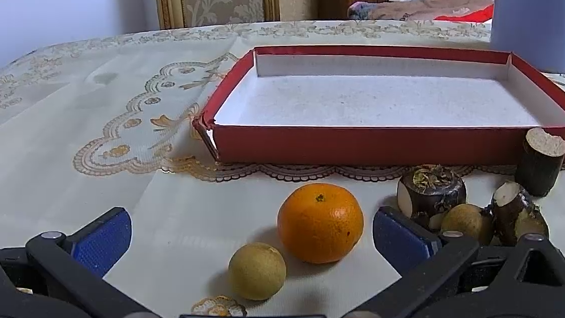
Return the name of the smaller real object: the small beige fruit at column 257, row 270 or the large orange at column 321, row 216. The small beige fruit.
In this photo, which way must the large orange at column 321, row 216 travel vertically to reach the small beige fruit at column 257, row 270: up or down? Down.
